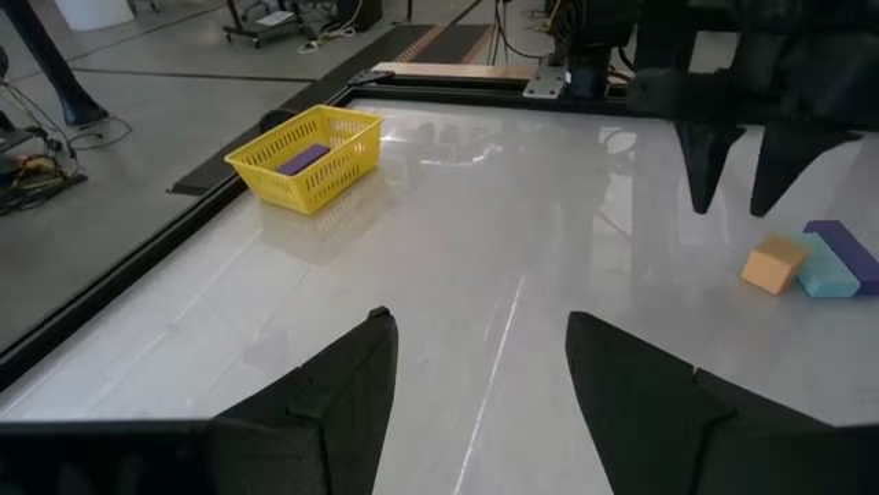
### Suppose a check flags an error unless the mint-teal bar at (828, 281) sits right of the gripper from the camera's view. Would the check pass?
yes

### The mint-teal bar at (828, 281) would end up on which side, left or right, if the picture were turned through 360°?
right

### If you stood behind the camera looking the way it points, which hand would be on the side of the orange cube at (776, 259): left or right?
right

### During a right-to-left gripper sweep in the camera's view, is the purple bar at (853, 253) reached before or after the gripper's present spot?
before

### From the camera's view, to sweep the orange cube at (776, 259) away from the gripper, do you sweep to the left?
no

